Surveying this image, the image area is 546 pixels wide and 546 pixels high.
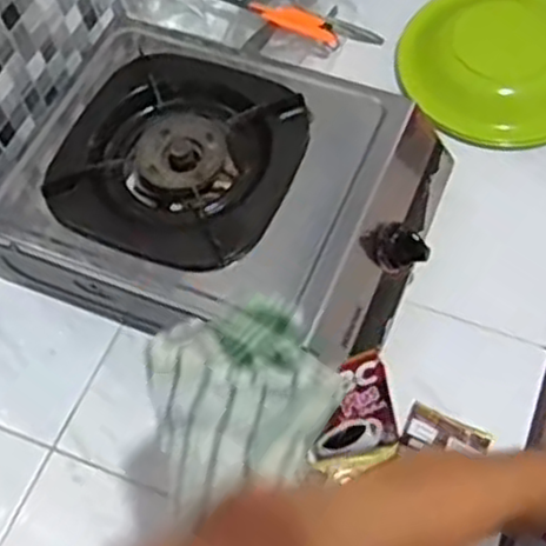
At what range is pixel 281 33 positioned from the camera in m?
0.943

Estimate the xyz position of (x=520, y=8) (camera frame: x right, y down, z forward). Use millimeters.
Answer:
(282, -300, 919)

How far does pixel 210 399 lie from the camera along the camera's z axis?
421 mm

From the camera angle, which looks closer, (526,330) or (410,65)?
(526,330)

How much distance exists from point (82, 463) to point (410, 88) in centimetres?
49.1

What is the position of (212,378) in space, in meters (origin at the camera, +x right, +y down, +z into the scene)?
(-0.030, 0.052, 0.430)

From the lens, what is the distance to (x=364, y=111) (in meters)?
0.797

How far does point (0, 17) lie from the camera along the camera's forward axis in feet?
2.676

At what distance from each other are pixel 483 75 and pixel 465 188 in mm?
131

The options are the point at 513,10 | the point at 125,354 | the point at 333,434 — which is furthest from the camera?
the point at 513,10

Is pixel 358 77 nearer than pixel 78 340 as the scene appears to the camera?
No

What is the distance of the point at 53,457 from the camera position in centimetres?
78.5

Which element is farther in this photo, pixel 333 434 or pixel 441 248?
pixel 441 248

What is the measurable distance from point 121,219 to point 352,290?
231 mm

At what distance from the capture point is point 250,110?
0.778 metres

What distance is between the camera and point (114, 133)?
777 mm

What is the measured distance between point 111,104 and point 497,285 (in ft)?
1.355

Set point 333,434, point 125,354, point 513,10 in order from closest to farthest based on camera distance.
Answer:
1. point 333,434
2. point 125,354
3. point 513,10

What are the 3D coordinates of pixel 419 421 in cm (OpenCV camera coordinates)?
(12.9, 13.0, 74.5)

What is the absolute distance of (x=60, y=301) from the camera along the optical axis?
33.44 inches

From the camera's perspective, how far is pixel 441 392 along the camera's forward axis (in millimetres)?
762

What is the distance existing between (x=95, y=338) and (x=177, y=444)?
433 millimetres

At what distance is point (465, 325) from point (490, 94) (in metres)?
0.262
